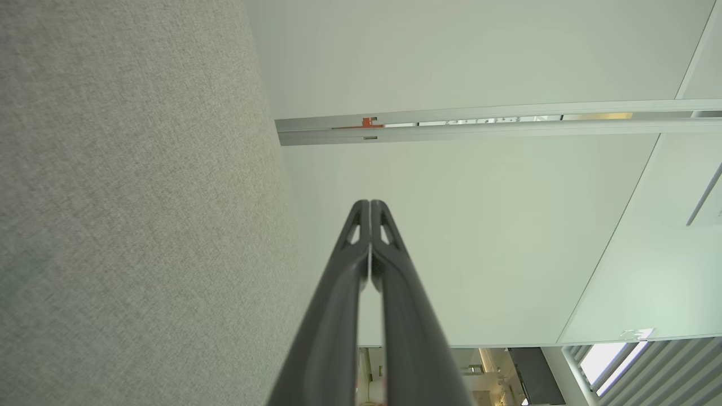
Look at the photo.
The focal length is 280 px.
### Camera distance of the spot at pixel (69, 377)? Roughly is fine.
119 mm

### How much distance separates the camera from the spot at pixel (644, 251)? Roughly is fine.
805 mm

### For this image, determine the depth of the spot at pixel (372, 109). Roughly is fine.
671 mm

### In terms of distance from the camera, by what margin does the spot at pixel (399, 67) exceed the spot at pixel (246, 183)? Roughly is fine.
343 mm

